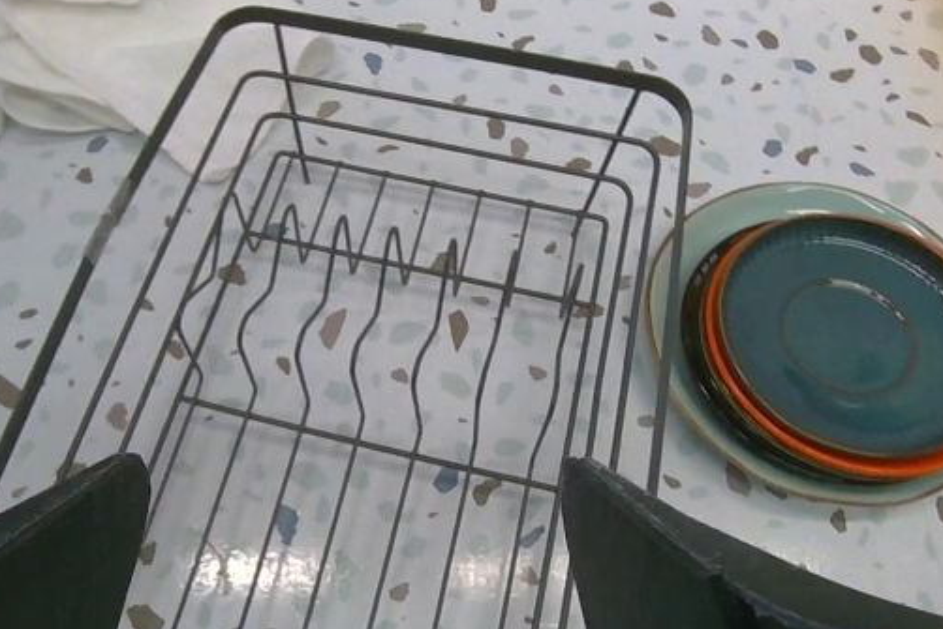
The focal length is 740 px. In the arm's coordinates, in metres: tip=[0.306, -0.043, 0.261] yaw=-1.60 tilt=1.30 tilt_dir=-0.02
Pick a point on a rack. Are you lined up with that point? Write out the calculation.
Rack: pixel (357, 361)
Where the gripper would land, going straight down: (394, 615)
Error right in the picture ≈ -0.020 m
Error up in the picture ≈ 0.140 m
Picture right, in the arm's axes = (cos(yaw), sin(yaw)) = (cos(-1.60), sin(-1.60)) = (-0.029, -1.000)
Picture up, in the arm's axes = (-sin(yaw), cos(yaw)) = (1.000, -0.029)
Move = error right × picture right + error up × picture up = -0.020 × (-0.029, -1.000) + 0.140 × (1.000, -0.029) = (0.141, 0.016) m
New position = tip + move = (0.306, -0.043) + (0.141, 0.016) = (0.447, -0.027) m
Length of the move = √(0.141² + 0.016²) = 0.142 m
Lined up (within 0.02 m)? 0.142 ≥ 0.02, so no
